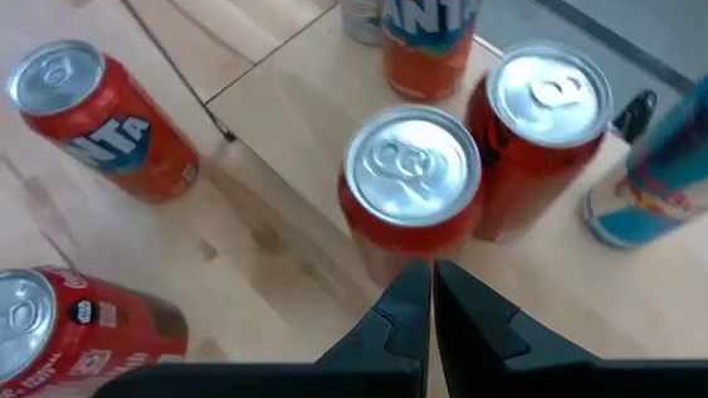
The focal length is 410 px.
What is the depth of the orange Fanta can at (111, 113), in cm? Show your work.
True size ~ 6.2 cm
Opposite edges: (81, 160), (134, 79)
Size in the image = sqrt((134 - 81)**2 + (160 - 79)**2) = 97 px
Distance = focal length * true size / size in the image = 410 * 6.2 / 97 = 26.2 cm
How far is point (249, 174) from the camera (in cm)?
35.0
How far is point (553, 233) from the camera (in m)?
0.28
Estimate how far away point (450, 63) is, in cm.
28.1
